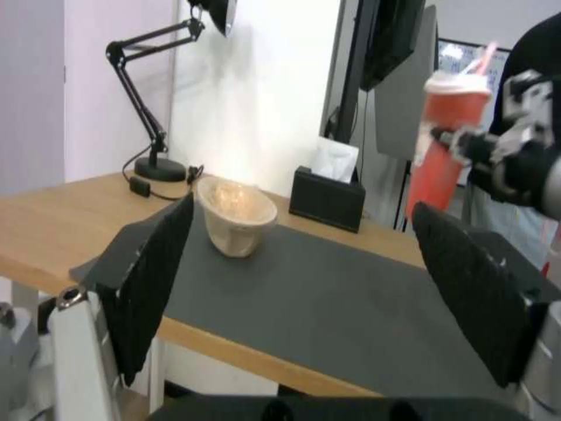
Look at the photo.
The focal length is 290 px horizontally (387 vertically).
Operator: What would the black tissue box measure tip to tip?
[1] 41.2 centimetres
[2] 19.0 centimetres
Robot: 2
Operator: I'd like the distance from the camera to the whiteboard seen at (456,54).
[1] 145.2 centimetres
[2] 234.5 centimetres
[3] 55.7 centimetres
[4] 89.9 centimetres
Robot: 2
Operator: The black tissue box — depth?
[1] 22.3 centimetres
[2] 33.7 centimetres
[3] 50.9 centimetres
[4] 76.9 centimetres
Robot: 4
